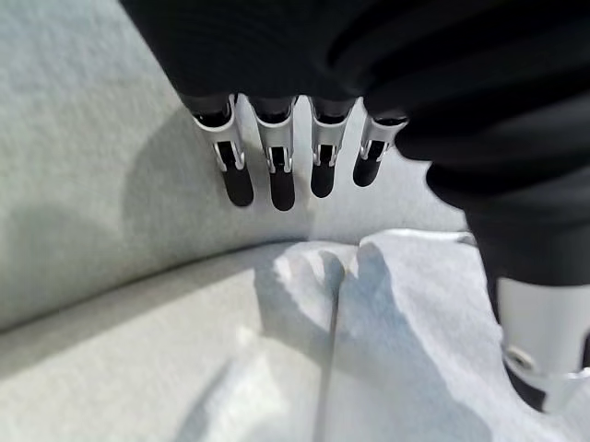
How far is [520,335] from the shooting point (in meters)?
0.072

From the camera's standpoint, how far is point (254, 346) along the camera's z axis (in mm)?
124

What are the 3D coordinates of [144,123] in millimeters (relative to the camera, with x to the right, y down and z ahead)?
(-60, -43, 110)

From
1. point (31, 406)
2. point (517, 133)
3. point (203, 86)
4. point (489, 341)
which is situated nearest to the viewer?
point (517, 133)

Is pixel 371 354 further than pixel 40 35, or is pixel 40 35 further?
pixel 371 354

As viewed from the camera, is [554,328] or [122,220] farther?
[122,220]

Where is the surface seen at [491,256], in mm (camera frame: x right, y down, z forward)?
(44, 4, 67)

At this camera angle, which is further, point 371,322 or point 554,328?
point 371,322

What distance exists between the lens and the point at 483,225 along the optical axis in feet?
0.205

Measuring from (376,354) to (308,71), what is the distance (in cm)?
10.8

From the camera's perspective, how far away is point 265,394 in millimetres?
110

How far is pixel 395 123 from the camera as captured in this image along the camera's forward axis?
0.114 m

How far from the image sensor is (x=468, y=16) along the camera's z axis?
40mm

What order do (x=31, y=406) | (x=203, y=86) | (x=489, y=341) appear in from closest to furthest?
1. (x=203, y=86)
2. (x=31, y=406)
3. (x=489, y=341)

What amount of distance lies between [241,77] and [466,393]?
5.11 inches

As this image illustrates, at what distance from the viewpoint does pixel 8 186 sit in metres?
0.098

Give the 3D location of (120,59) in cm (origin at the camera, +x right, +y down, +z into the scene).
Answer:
(-6.1, -6.0, 9.7)

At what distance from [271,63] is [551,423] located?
0.148 m

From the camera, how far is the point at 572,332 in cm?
6.3

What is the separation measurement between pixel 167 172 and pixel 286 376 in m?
0.098

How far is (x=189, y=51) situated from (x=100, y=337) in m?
0.111

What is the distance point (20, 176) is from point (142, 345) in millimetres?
74

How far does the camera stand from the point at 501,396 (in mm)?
110
